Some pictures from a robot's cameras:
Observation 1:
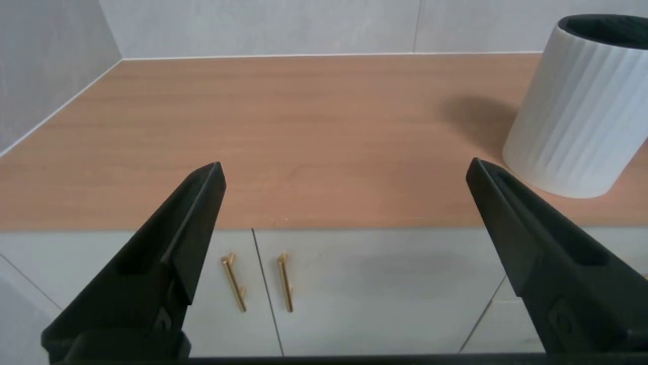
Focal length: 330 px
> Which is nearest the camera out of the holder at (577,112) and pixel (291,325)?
holder at (577,112)
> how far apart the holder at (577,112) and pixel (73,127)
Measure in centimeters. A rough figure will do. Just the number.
80
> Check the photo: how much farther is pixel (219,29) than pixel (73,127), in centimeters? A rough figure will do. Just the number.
21
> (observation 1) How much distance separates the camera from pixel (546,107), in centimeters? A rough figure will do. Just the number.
41
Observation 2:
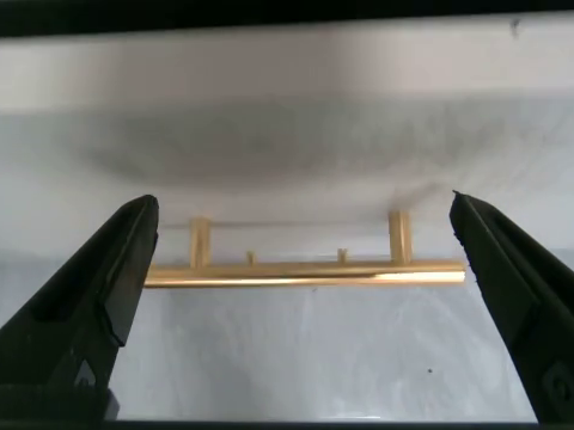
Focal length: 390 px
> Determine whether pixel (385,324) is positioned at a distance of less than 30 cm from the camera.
No
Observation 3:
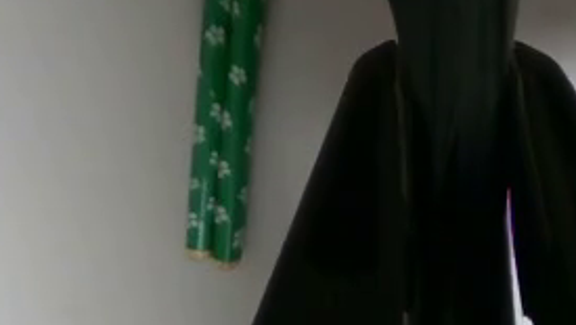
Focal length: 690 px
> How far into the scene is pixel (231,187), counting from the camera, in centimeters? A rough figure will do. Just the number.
17
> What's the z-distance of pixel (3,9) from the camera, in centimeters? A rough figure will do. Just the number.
18
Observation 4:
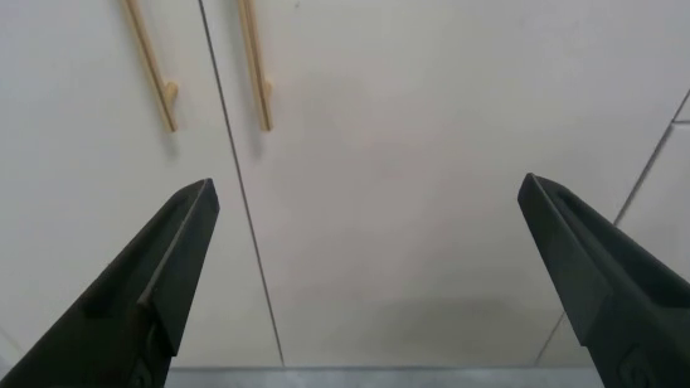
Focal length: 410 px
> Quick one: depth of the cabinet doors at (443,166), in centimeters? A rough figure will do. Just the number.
39
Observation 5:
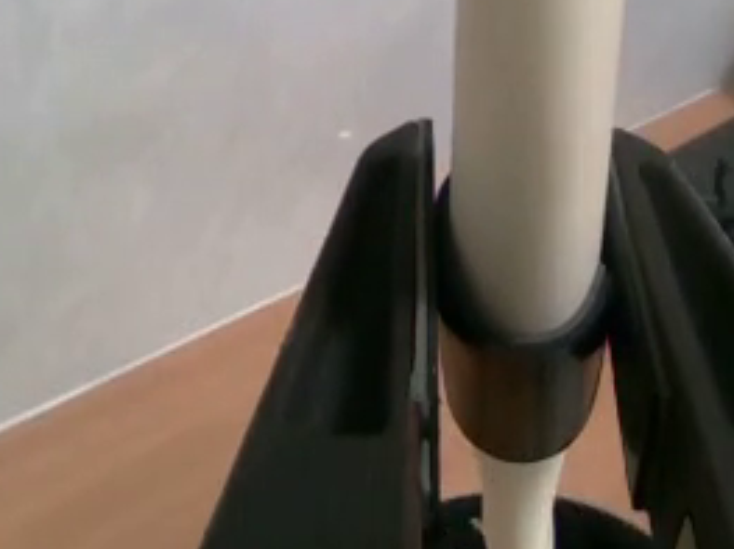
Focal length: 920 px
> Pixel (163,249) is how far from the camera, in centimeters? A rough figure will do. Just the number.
74
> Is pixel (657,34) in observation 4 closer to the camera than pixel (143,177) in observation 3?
No
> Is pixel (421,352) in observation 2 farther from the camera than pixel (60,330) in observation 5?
No
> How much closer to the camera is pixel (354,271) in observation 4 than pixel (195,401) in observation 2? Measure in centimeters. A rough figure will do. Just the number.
12
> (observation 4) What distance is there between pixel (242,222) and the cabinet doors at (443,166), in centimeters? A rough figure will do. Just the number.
21
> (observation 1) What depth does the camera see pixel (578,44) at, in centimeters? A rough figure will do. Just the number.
36
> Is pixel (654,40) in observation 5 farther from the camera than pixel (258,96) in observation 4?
Yes
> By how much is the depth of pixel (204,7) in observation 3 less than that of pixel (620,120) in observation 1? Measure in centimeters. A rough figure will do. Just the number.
21
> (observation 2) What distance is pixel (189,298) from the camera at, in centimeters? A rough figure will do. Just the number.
62
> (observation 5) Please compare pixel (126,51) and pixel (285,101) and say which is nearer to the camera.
pixel (126,51)
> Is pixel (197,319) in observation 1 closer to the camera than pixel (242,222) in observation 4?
No
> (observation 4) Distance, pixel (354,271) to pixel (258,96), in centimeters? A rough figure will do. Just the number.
25
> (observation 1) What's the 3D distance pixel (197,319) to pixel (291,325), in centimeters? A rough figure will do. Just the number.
18
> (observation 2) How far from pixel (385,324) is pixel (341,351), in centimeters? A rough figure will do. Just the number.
8
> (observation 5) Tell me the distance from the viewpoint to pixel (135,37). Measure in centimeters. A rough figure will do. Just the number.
65
